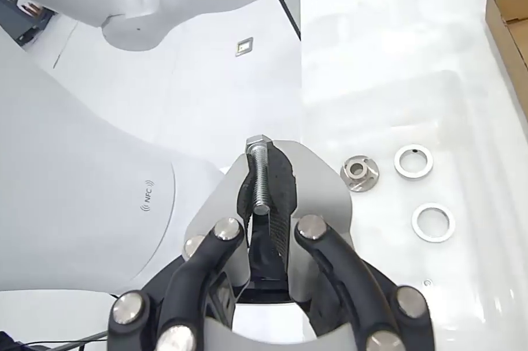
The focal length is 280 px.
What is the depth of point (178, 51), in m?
1.886
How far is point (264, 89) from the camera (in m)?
1.359
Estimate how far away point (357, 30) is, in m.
0.524
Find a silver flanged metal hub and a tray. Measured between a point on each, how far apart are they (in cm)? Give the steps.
Silver flanged metal hub: at (368, 178), depth ≈ 39.4 cm
Tray: at (484, 312), depth ≈ 29.5 cm
Offset across the image ≈ 18.1 cm
Depth offset = 39.4 − 29.5 = 9.9 cm
Straight-line distance = √(offset across the image² + depth offset²) = √(18.1² + 9.9²) = 20.6 cm
